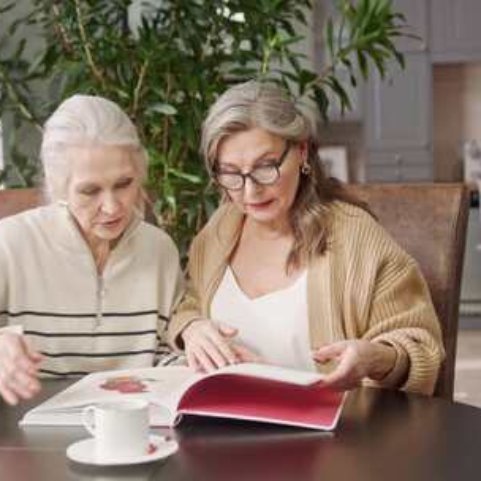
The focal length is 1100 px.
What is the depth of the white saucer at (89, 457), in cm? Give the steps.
Endpoints: (65, 453), (179, 448)
True size ≈ 14.4 cm
Apparent size = √((179 - 65)² + (453 - 448)²) = 114 px
Depth = focal length × true size / apparent size = 1100 × 14.4 / 114 = 138.9 cm
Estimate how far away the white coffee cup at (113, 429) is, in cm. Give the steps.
Endpoints: (85, 424), (150, 424)
True size ≈ 8.0 cm
Apparent size = 150 - 85 = 65 px
Depth = focal length × true size / apparent size = 1100 × 8.0 / 65 = 135.4 cm
